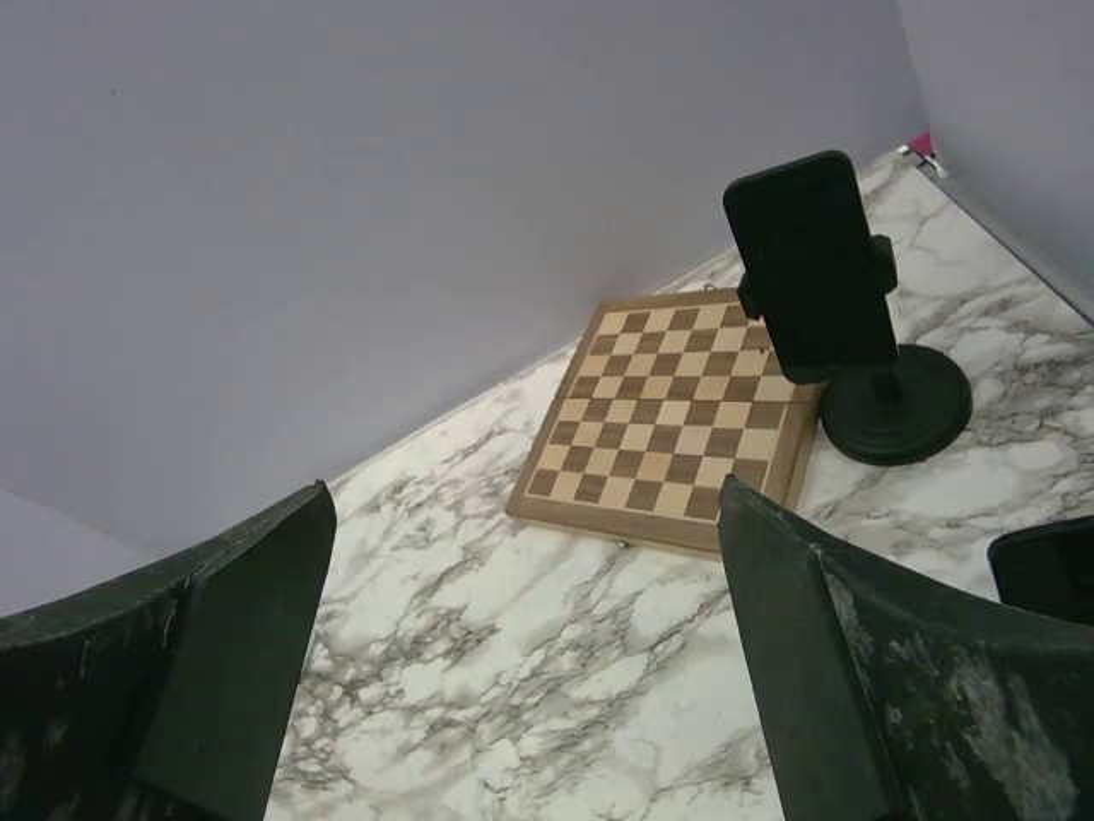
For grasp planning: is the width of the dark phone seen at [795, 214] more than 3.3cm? yes
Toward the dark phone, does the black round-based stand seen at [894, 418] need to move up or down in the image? up
